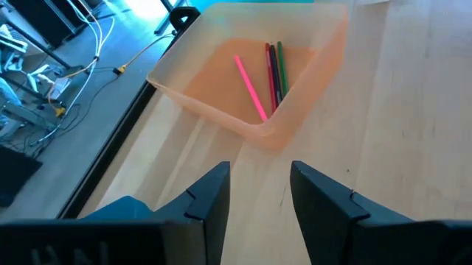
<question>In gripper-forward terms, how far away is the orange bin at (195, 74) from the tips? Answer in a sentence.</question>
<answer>Only counting the approach direction, the orange bin at (195, 74) is forward of the fingertip plane by 35.8 centimetres.</answer>
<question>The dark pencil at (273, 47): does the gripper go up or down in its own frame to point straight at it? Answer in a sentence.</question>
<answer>In the gripper's own frame, the vertical direction toward the dark pencil at (273, 47) is up.</answer>
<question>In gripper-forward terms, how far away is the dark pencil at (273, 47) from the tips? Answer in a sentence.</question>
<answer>Only counting the approach direction, the dark pencil at (273, 47) is forward of the fingertip plane by 31.6 centimetres.</answer>
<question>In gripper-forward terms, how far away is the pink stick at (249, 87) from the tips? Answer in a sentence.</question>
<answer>Only counting the approach direction, the pink stick at (249, 87) is forward of the fingertip plane by 27.1 centimetres.</answer>
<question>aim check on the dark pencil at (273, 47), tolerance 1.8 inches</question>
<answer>no</answer>
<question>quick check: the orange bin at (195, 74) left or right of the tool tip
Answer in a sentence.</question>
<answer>The orange bin at (195, 74) is positioned to the gripper's left.</answer>
